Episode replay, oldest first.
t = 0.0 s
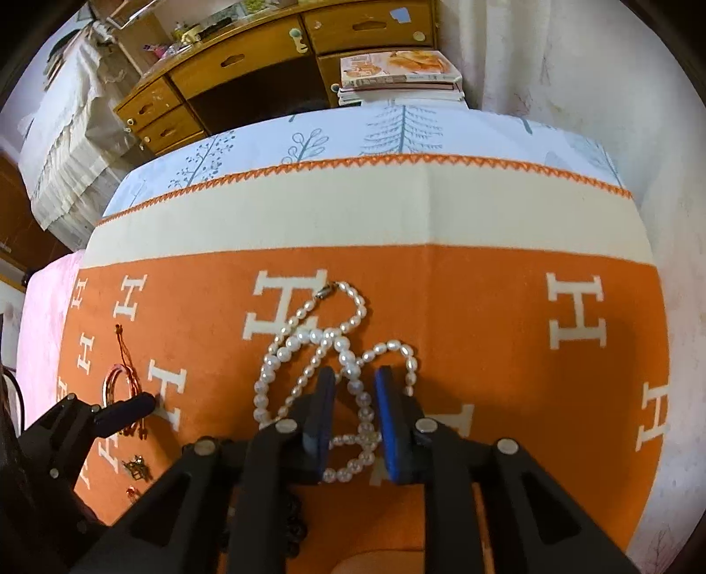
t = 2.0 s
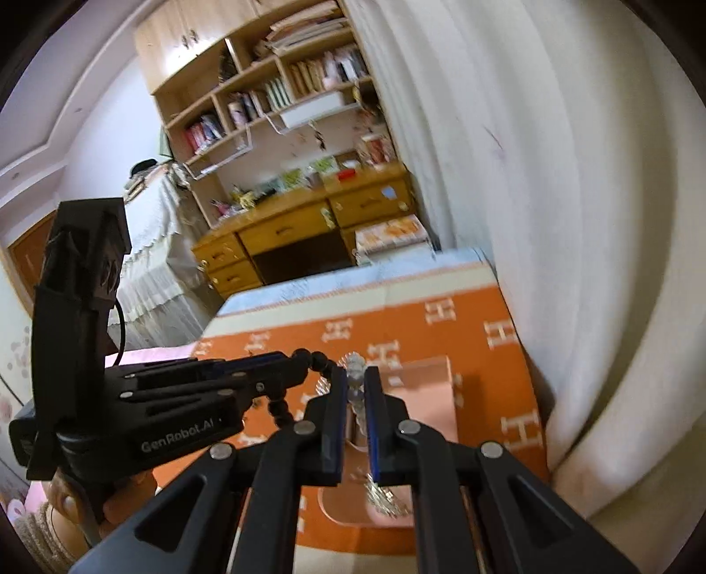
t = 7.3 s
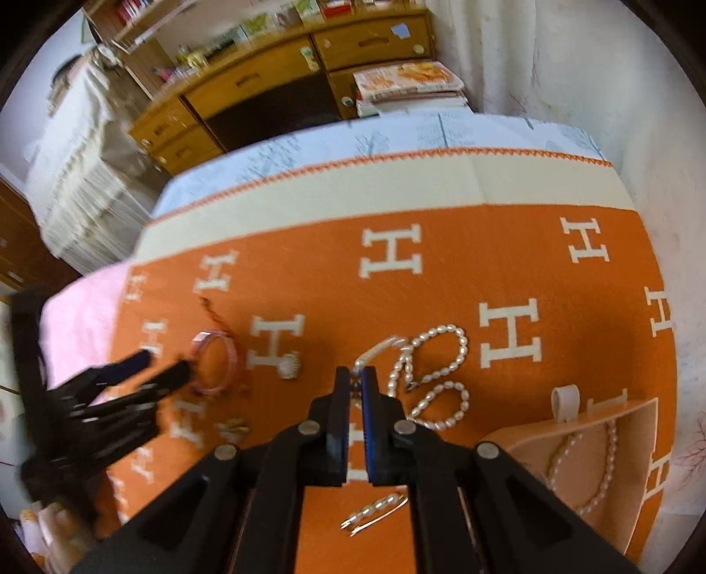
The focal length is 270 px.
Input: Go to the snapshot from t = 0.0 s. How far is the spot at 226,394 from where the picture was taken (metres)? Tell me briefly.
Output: 0.142 m.
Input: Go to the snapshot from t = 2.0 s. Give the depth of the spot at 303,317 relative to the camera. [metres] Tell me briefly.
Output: The depth is 0.521 m.
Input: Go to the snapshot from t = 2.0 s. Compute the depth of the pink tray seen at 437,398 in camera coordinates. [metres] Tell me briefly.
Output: I'd estimate 0.293 m.
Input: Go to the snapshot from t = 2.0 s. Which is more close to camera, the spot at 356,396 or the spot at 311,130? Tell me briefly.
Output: the spot at 356,396
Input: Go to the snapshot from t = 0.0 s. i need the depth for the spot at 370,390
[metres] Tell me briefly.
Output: Around 0.127 m.
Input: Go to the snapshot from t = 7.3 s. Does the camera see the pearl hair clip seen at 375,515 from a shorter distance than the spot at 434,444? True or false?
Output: false
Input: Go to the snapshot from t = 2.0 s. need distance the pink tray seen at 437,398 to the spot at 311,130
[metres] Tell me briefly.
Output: My estimate is 1.574 m.
